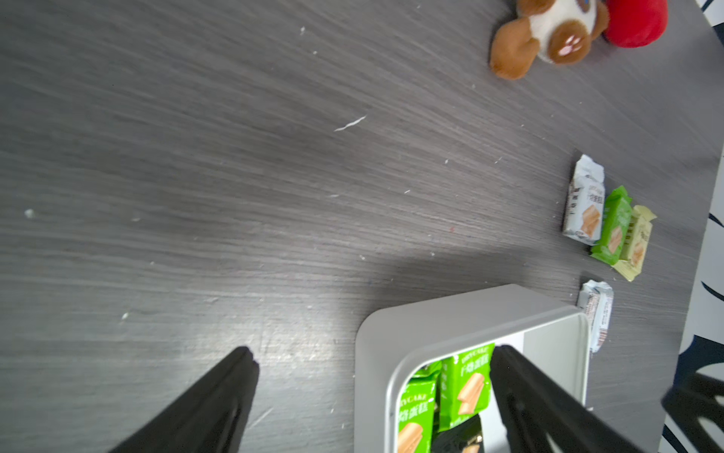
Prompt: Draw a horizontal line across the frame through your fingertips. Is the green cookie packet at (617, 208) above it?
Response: Yes.

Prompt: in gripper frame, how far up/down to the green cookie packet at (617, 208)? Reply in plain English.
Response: The gripper's vertical error to the green cookie packet at (617, 208), expressed in its own frame, is 0.031 meters down.

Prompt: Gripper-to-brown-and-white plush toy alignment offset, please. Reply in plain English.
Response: 0.150 meters right and 0.124 meters up, then it's aligned.

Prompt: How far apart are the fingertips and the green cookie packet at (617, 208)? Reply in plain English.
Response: About 0.351 meters straight-line.

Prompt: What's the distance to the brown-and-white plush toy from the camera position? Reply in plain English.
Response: Looks like 0.199 meters.

